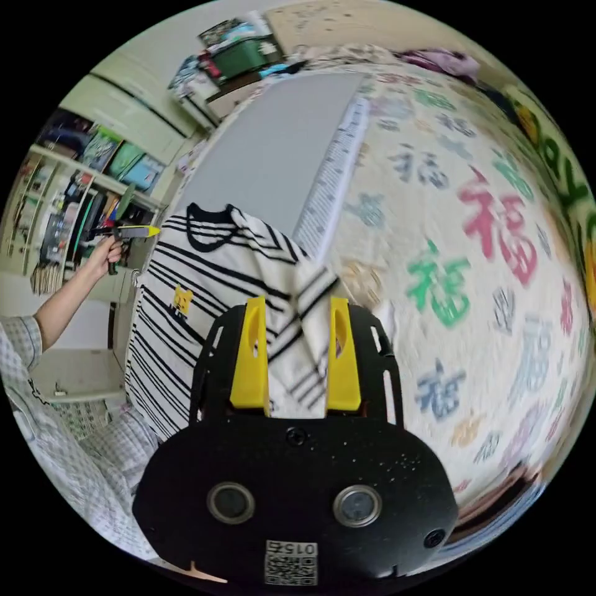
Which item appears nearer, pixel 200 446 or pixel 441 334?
pixel 200 446

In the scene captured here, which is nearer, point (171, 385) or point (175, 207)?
point (171, 385)

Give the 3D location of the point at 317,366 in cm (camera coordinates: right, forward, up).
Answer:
(2.8, 27.1, -10.0)

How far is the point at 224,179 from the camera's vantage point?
38.3cm

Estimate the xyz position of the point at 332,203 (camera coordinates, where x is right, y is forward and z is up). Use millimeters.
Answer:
(58, 285, 182)

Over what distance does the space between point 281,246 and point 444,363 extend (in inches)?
13.18

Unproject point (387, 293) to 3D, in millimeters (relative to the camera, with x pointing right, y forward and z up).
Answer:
(132, 246, 16)

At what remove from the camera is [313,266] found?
286 mm

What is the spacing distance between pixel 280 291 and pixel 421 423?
32.7 centimetres

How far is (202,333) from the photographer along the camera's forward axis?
33.8 centimetres

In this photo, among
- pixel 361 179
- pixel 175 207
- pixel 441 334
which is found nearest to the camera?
pixel 441 334

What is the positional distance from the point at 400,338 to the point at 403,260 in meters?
0.12

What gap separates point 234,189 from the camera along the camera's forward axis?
361 millimetres

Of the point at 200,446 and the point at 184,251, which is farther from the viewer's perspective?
the point at 184,251

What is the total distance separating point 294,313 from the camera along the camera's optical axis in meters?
0.29

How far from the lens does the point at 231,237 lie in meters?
0.34

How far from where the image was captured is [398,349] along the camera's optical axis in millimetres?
232

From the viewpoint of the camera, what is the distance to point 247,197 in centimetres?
34.3

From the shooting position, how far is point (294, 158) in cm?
32.0

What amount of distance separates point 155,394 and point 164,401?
0.06m

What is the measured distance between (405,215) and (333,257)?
0.15 meters

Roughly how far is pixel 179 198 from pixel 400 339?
75.0cm

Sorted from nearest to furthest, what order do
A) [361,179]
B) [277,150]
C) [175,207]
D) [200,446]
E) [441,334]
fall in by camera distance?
1. [200,446]
2. [441,334]
3. [361,179]
4. [277,150]
5. [175,207]
